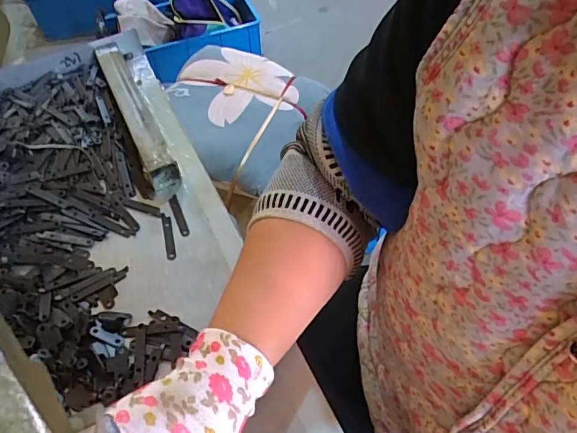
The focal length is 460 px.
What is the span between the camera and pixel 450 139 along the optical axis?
0.23m

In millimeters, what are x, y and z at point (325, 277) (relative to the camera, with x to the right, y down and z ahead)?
(28, 46, 350)

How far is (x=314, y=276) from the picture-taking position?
0.34 meters

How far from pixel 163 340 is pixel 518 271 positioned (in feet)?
0.90

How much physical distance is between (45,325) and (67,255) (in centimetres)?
7.7

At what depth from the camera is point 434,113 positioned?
0.24m

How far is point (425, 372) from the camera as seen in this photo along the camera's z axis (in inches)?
12.27

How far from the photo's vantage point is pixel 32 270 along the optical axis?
1.392 ft

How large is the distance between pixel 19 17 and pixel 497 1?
8.615ft

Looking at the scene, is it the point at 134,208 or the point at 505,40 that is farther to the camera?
the point at 134,208

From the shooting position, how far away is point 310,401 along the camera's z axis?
13.66 inches

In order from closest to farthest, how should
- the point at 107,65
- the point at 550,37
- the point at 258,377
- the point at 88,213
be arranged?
the point at 550,37
the point at 258,377
the point at 88,213
the point at 107,65

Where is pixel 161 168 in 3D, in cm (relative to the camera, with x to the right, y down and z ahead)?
(-12.8, -4.9, 47.1)

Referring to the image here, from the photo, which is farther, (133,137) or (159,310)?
(133,137)

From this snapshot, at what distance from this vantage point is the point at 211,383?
0.849ft

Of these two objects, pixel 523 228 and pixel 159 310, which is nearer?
pixel 523 228

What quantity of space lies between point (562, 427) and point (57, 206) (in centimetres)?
45.4

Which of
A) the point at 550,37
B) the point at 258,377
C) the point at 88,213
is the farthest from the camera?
the point at 88,213

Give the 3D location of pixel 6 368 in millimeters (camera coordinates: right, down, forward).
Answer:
(-75, 41, 124)

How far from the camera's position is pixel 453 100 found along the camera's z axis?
0.23m

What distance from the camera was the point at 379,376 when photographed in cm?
45.8

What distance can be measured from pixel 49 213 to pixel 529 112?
0.43m

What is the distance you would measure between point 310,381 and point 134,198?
0.26 meters
